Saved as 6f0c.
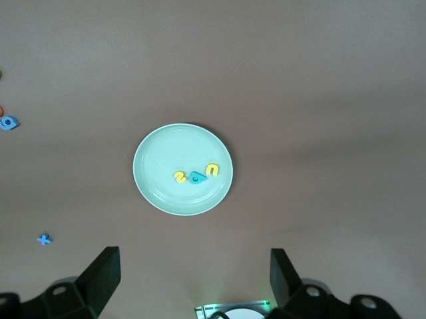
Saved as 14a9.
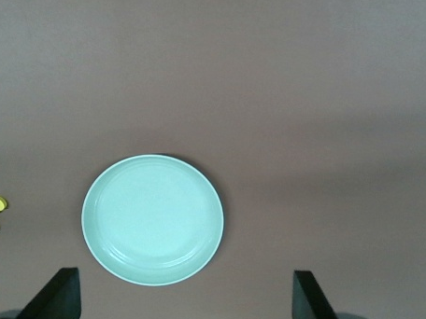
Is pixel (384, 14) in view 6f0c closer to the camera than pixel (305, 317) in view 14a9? no
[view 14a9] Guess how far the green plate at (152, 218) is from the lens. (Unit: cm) about 53.4 cm
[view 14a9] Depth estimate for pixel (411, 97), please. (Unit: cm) about 50.1 cm
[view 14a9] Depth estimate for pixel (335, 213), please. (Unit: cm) about 54.3 cm
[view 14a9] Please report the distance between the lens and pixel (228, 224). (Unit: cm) about 54.3 cm
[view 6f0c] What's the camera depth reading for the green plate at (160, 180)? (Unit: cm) about 54.3 cm
